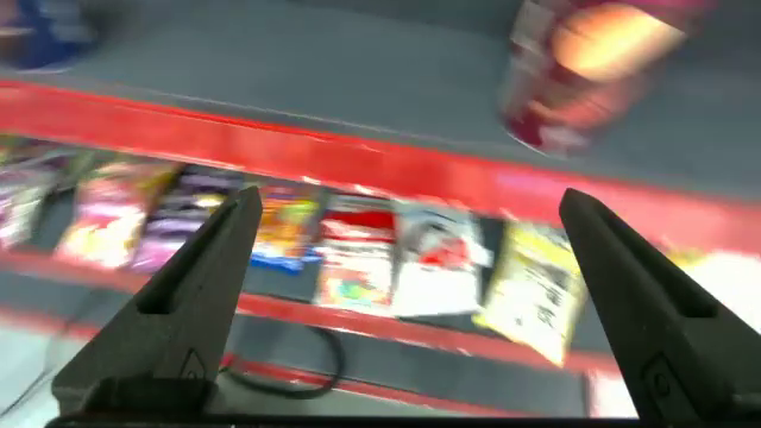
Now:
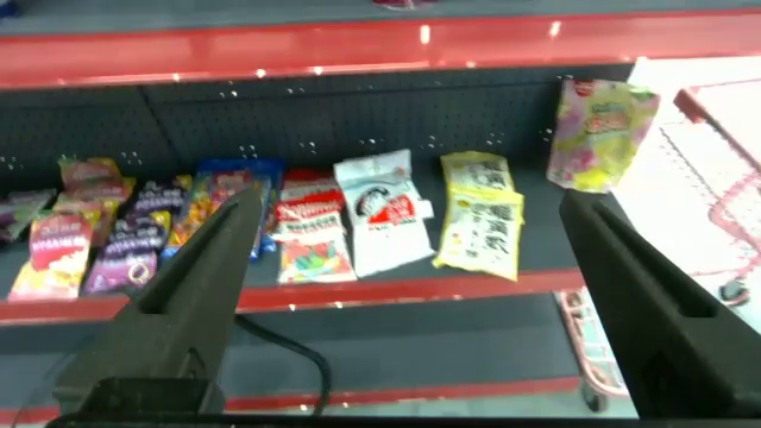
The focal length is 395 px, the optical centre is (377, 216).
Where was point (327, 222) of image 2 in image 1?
[374, 251]
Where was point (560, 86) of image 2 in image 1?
hidden
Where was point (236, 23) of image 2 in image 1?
[334, 132]
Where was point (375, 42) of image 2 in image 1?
[495, 187]
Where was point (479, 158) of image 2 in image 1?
hidden
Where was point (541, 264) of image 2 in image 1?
[587, 345]
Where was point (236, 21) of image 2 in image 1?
[334, 130]
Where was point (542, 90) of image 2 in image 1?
hidden
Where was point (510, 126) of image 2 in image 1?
hidden
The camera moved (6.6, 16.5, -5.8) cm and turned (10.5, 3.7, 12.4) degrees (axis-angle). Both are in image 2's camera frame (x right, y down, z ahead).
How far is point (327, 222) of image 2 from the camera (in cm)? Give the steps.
In image 1: (374, 251)
Lens distortion: small
Corrected for the turn = (374, 251) rotated by (-10.5, -3.7, -12.4) degrees = (364, 328)
Disparity in y = 328 - 222 = 106 px
Pixels from centre = 328 - 216 = 112 px
Depth = (focal length * move down - pixels from centre * move ahead) / disparity = (395 * 16.5 - 112 * (-5.8)) / 106 = (6517.5 - (-649.6)) / 106 = 7167.1 / 106 = 67.6 cm
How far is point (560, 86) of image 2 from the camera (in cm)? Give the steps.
In image 1: hidden, so can't triangulate
Depth by eye: about 73.2 cm
